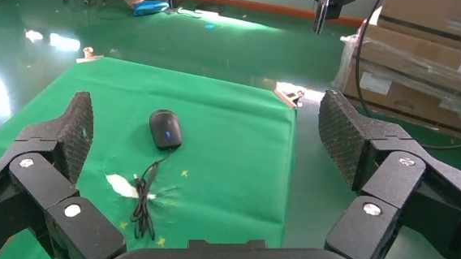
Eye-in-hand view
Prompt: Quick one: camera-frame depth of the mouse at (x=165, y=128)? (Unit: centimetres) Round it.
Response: 74 centimetres

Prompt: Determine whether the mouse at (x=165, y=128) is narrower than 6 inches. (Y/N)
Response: Y

